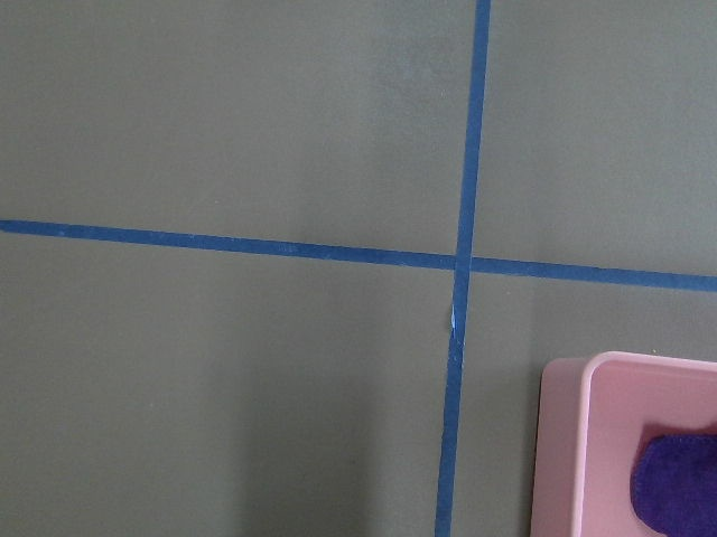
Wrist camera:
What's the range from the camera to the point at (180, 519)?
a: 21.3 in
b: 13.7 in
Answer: b
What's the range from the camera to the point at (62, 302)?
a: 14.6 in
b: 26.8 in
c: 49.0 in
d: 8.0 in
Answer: a
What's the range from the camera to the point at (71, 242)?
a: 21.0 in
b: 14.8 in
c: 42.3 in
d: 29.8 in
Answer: b
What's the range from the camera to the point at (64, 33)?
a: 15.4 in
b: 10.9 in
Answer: a
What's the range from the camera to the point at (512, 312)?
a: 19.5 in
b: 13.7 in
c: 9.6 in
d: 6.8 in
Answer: b
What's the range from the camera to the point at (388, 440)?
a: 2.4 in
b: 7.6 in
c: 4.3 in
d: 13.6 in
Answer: d
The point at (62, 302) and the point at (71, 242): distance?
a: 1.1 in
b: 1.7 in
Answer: b
